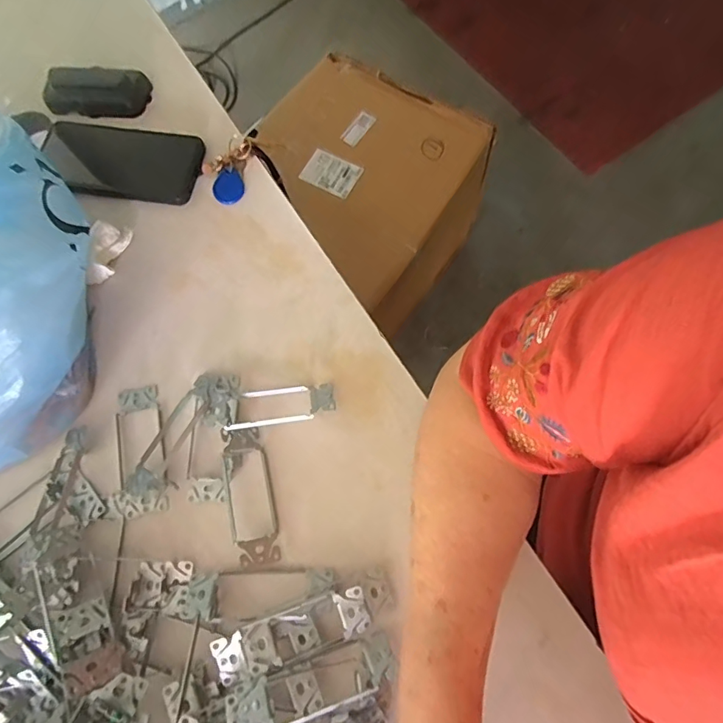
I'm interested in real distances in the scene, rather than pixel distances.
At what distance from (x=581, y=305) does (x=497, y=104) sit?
1.377 meters

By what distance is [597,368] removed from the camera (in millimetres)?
224

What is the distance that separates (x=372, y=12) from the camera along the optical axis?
1459mm

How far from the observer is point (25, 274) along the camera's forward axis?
1.093ft

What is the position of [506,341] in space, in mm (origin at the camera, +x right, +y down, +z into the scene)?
(96, -13, 313)

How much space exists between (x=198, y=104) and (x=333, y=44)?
1.219 m

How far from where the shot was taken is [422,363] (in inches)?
47.10

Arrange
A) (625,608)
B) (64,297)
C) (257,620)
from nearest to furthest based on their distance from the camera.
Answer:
(625,608) → (257,620) → (64,297)

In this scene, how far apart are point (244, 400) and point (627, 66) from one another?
5.270ft

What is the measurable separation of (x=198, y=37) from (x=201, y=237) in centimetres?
150.9

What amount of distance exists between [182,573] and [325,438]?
0.485 ft

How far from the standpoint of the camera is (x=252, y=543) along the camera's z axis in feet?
1.174

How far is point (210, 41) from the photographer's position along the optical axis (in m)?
1.590

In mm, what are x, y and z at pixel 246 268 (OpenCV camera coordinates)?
(-108, -87, 445)

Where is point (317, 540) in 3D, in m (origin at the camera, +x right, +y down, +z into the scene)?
(-0.034, 0.139, 0.371)

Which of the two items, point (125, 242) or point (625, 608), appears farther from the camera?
point (125, 242)

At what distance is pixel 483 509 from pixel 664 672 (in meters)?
0.112

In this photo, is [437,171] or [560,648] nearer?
[560,648]

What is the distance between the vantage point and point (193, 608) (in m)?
0.342

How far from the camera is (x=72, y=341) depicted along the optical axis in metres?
0.384

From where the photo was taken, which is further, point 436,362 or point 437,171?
point 436,362

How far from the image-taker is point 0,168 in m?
0.334

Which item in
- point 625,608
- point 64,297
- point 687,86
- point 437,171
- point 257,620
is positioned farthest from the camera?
point 687,86
